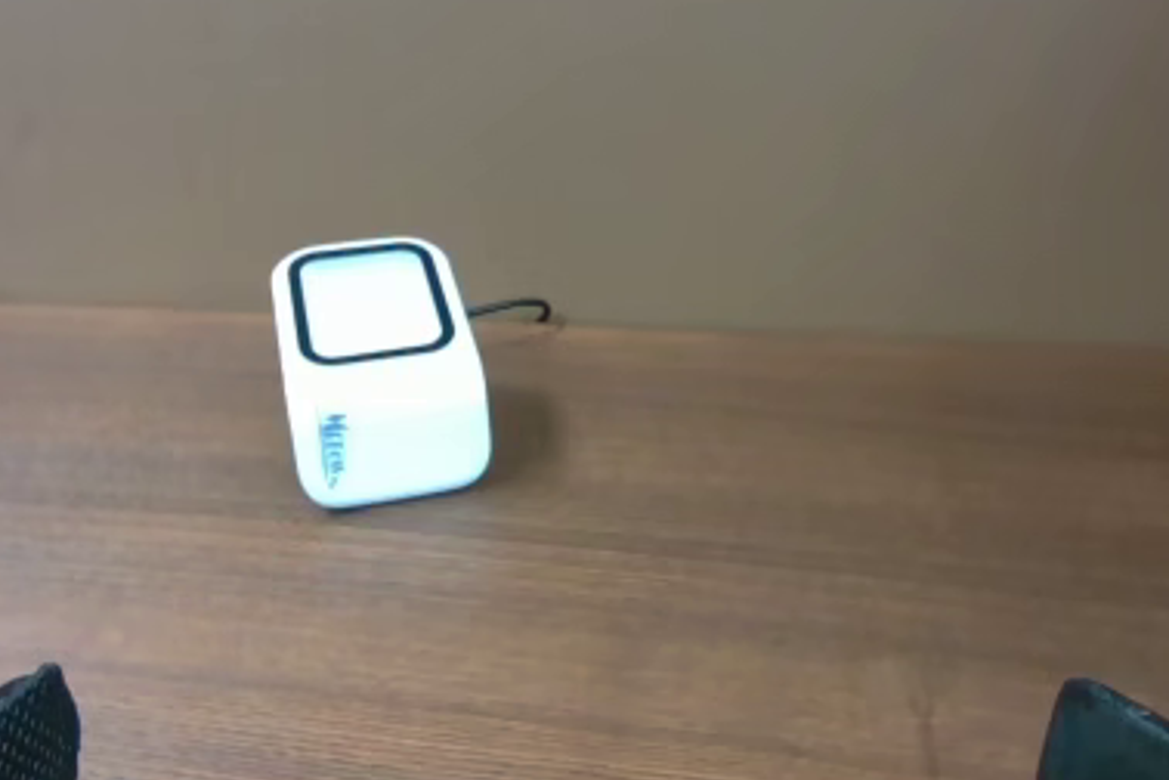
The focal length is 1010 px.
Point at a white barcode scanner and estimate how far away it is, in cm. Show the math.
Pixel: (378, 351)
Edges: (287, 383), (476, 356)
Size in pixels = √((476 - 287)² + (383 - 356)²) = 191 px
Actual size ≈ 8.6 cm
Distance from the camera = focal length · actual size / size in pixels = 1010 · 8.6 / 191 = 45.5 cm
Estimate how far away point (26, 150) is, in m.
0.65
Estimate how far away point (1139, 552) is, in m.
0.42
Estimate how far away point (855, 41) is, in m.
0.55
